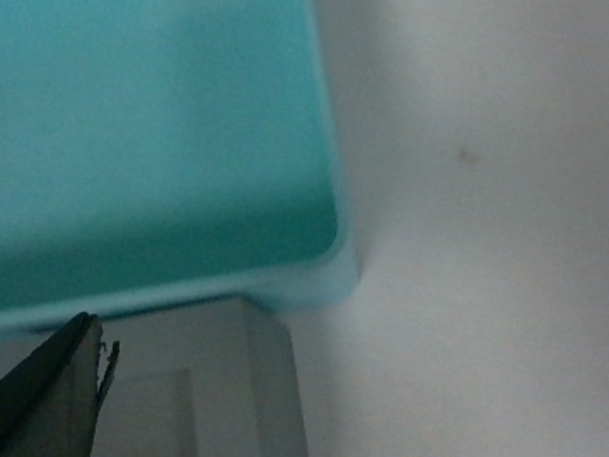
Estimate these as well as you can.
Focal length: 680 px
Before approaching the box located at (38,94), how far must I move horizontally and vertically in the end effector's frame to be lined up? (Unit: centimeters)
left by 15.1, down by 8.3
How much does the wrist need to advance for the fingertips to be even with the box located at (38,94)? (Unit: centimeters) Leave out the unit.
26.8
